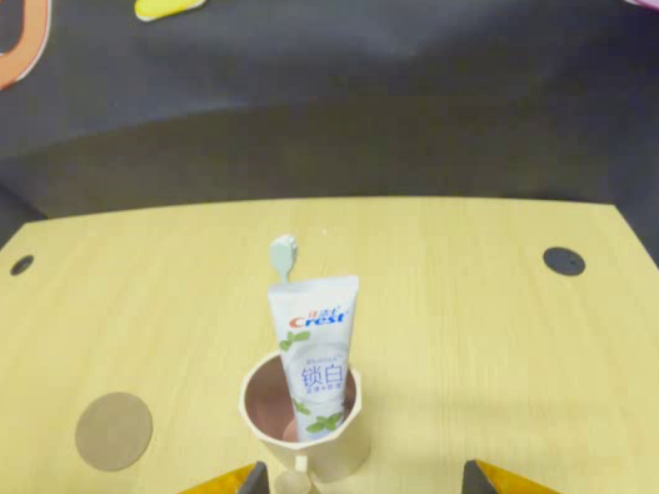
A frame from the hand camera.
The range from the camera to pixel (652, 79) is 0.341 meters.
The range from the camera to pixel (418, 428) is 0.285 meters.
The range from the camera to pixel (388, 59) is 0.420 meters.
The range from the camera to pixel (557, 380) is 0.299 meters.
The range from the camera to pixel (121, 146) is 0.544 meters.
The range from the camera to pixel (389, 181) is 0.553 meters.
